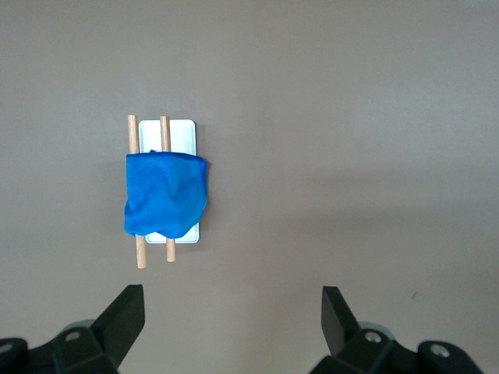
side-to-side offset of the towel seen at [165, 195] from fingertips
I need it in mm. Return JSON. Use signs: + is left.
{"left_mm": 125}
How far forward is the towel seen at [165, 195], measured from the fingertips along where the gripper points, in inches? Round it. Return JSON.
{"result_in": 12}
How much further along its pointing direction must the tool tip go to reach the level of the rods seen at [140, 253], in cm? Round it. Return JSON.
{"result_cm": 32}
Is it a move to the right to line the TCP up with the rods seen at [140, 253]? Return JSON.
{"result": false}
